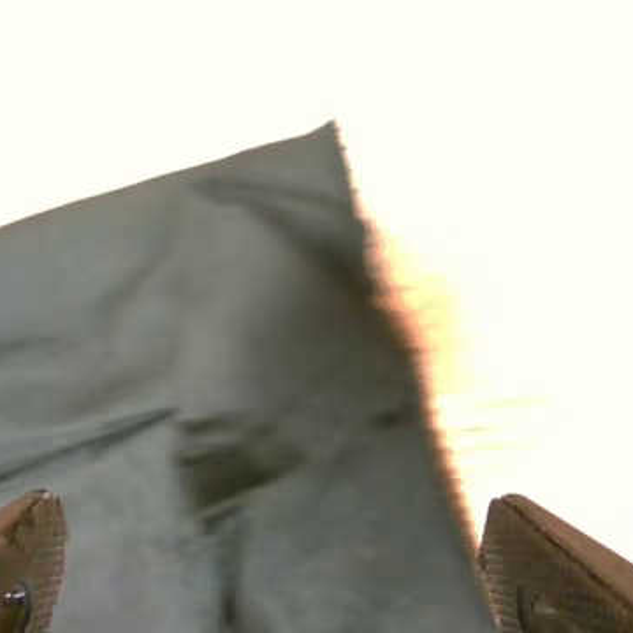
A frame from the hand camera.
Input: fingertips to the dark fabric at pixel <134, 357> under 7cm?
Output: No
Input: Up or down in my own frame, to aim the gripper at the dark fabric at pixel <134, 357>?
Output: Down
